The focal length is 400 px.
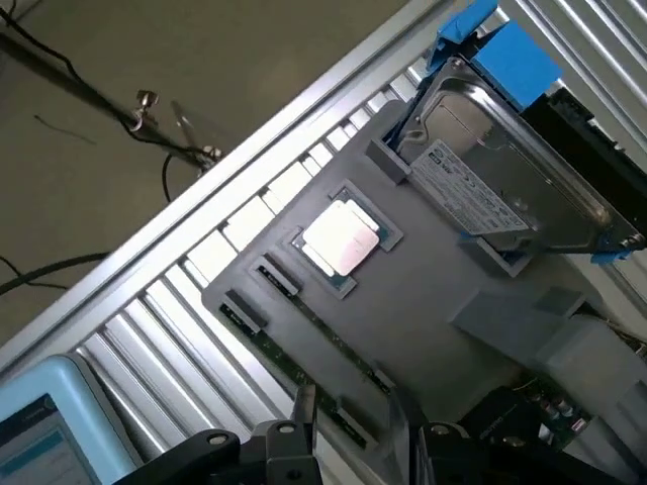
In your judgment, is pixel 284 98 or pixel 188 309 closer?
pixel 188 309

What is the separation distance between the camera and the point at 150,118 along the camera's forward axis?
0.488 m

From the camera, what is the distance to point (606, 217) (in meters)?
0.143

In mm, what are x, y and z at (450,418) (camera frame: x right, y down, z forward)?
(92, 123, 284)

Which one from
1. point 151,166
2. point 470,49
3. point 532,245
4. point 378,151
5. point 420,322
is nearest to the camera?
point 470,49

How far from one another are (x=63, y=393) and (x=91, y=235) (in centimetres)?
99.0

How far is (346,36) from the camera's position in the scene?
1.132 meters

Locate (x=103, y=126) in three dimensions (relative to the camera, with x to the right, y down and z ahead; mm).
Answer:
(-623, -343, 1122)

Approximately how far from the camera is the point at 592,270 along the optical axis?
29.5 centimetres

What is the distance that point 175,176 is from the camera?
1086 mm

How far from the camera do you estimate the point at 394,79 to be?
0.296 metres

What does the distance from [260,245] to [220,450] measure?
206 millimetres

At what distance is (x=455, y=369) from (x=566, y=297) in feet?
0.291

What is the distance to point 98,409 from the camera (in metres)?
0.264

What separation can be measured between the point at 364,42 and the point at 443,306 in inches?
8.02

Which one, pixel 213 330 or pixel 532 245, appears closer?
pixel 532 245

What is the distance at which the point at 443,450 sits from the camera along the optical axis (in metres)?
0.090

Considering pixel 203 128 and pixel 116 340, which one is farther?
pixel 203 128

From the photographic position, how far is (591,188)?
0.458ft

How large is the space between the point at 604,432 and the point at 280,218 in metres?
0.289

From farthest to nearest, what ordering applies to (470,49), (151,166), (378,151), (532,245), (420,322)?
(151,166) > (420,322) > (378,151) > (532,245) > (470,49)

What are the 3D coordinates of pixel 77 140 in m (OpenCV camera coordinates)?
(-0.700, -0.304, 1.124)

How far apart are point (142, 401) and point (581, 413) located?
0.286 m
